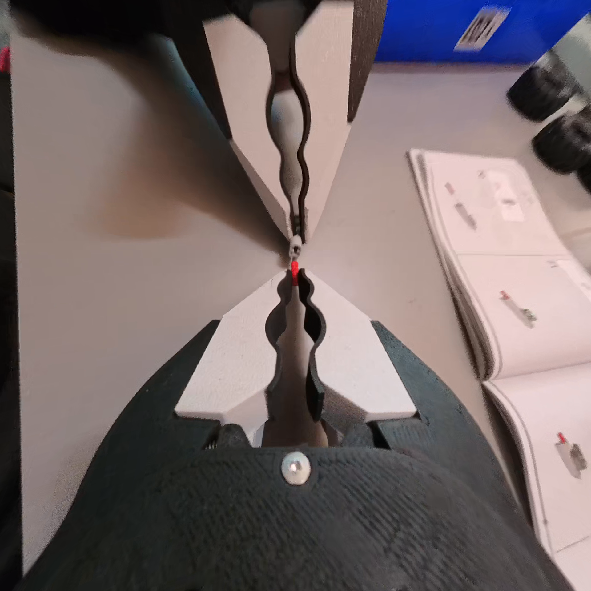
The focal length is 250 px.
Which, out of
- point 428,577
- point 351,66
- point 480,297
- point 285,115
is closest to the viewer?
point 428,577

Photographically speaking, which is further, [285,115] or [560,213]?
[560,213]

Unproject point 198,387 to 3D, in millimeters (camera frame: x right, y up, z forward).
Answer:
(-27, -26, 70)

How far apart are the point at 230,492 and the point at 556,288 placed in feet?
0.86

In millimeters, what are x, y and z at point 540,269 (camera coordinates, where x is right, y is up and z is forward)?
(198, 21, 201)

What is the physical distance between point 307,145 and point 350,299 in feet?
0.31

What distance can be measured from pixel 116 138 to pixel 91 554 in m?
0.21

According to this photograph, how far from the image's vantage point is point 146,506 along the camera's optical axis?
0.04 meters

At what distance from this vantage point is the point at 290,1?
111 millimetres

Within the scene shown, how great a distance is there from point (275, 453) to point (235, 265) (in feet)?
0.40

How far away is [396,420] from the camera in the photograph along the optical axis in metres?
0.06

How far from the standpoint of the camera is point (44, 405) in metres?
0.12

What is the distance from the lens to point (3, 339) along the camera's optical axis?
0.13 m

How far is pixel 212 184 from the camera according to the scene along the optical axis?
17.1cm

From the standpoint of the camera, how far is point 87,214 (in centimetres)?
14.7

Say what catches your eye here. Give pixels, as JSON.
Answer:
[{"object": "short red pin", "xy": [294, 270]}]

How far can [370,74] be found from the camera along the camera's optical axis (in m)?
0.24

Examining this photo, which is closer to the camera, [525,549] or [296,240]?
[525,549]
